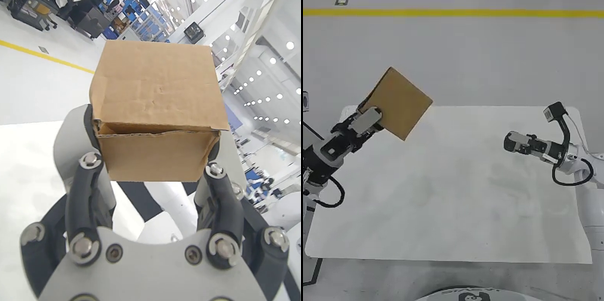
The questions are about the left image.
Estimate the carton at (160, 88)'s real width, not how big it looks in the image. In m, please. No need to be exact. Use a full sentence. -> To fit around the carton at (160, 88), the fingers should spread 0.07 meters.
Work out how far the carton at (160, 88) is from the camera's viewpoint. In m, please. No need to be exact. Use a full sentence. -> Judging by eye, the carton at (160, 88) is 0.11 meters from the camera.
